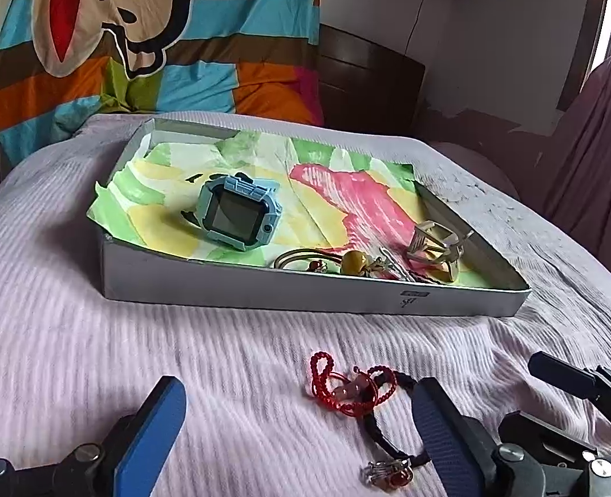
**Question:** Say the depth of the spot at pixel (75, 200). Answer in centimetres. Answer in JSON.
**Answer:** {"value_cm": 19.7}

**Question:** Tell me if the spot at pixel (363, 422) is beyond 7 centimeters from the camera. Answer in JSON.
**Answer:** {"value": true}

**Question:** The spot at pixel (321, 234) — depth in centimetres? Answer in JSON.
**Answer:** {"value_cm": 29.7}

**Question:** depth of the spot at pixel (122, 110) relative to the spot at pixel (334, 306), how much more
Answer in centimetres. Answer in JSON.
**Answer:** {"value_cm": 81.6}

